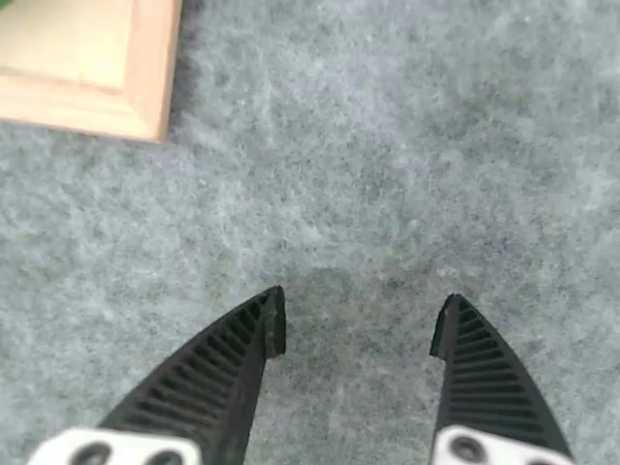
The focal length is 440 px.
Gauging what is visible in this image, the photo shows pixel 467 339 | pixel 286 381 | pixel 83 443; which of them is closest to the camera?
pixel 83 443

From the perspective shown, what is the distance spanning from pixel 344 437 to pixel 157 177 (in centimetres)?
9.0

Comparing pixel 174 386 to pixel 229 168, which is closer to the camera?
pixel 174 386

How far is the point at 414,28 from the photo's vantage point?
0.125m

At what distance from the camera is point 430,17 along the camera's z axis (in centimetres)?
12.5

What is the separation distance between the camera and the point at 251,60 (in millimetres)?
118

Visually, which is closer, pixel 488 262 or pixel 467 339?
pixel 467 339

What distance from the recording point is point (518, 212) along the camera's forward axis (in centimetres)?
13.4

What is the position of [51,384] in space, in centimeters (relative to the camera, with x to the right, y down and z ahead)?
(-6.6, 4.1, 11.5)

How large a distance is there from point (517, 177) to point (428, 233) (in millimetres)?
33

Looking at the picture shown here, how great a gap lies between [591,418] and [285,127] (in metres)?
0.136

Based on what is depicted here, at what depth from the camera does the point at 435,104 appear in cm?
12.7

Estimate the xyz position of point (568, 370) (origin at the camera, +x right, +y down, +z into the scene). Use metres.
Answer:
(0.084, 0.046, 0.141)

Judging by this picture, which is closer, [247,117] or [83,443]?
[83,443]

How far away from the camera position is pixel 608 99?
0.446ft

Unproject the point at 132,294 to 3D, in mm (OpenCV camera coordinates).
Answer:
(-46, 18, 117)

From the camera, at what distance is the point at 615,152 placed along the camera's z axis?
0.138 meters

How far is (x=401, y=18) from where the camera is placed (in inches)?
4.88

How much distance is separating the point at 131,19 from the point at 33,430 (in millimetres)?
107

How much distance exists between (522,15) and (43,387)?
0.168 metres

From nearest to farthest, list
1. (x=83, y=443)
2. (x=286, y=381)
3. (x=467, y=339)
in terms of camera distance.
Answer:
1. (x=83, y=443)
2. (x=467, y=339)
3. (x=286, y=381)

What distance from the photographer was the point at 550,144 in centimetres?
13.4

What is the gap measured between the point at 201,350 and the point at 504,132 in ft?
0.343
